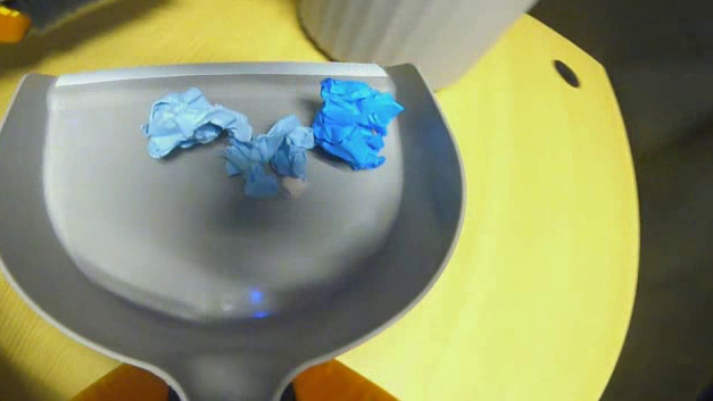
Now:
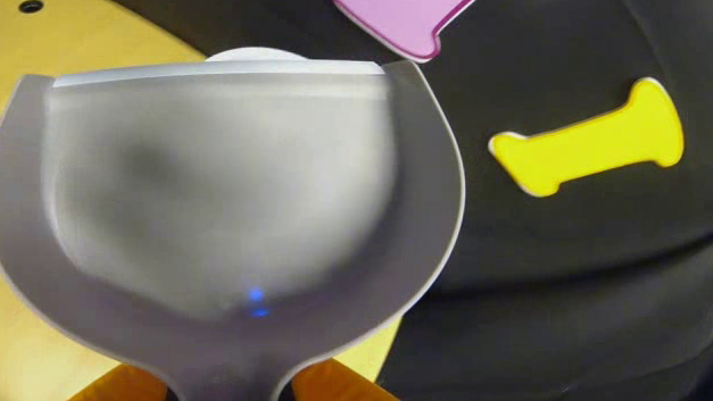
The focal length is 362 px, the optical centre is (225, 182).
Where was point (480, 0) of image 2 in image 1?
out of view
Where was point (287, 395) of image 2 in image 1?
on the gripper
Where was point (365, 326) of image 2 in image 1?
on the gripper
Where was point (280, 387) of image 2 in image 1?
on the gripper
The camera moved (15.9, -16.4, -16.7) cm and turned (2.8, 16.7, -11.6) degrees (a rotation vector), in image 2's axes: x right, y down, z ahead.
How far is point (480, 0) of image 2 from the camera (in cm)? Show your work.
Same point in image 1: out of view, so can't triangulate
Depth ≈ 26.2 cm
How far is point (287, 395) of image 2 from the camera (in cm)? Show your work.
Same point in image 1: it moves with the camera, so can't triangulate
Depth ≈ 9.2 cm
